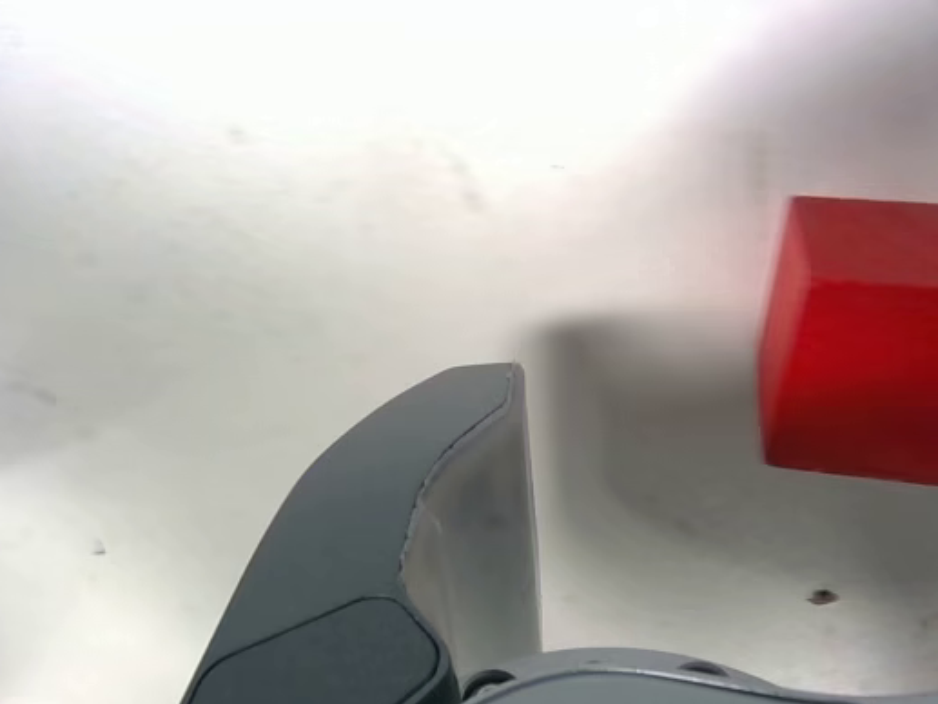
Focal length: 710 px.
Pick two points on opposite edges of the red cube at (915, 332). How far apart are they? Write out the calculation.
Real size ≈ 5.4 cm
Edges: (898, 480), (930, 204)
Size in the image = sqrt((930 - 898)^2 + (480 - 204)^2) = 278 px
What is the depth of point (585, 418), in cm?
19.0
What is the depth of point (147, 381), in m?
0.216
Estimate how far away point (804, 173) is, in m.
0.141
